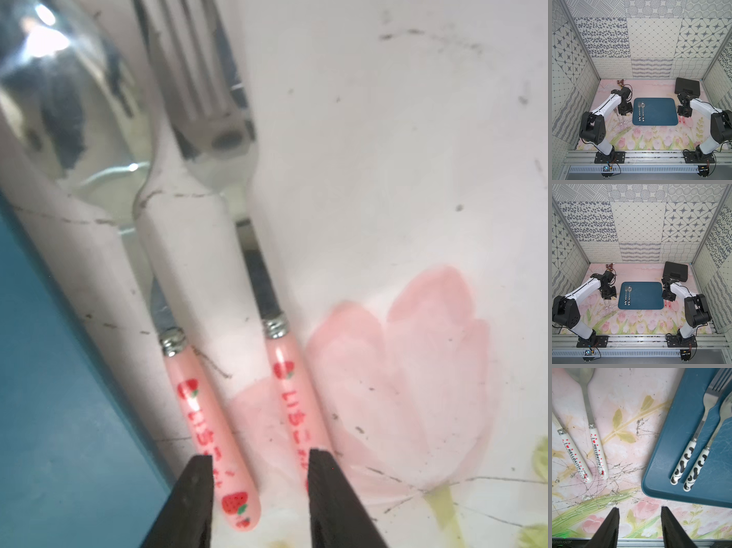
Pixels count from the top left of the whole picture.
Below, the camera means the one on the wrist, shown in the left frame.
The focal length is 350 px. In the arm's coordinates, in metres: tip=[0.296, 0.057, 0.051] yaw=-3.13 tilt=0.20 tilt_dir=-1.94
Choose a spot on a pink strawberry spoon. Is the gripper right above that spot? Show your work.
Pink strawberry spoon: pixel (200, 410)
Where the gripper would land: (251, 389)
Error right in the picture ~ -0.018 m
Error up in the picture ~ 0.000 m
Picture right, in the arm's axes = (cos(yaw), sin(yaw)) = (cos(-3.13), sin(-3.13)) = (-1.000, -0.012)
Picture up, in the arm's axes = (-sin(yaw), cos(yaw)) = (0.012, -1.000)
Move = error right * picture right + error up * picture up = -0.018 * (-1.000, -0.012) + 0.000 * (0.012, -1.000) = (0.018, 0.000) m
Goal = tip + move = (0.296, 0.057) + (0.018, 0.000) = (0.314, 0.057) m
Distance to move = sqrt(0.018**2 + 0.000**2) = 0.018 m
Lined up (within 0.02 m)? 0.018 < 0.02, so yes
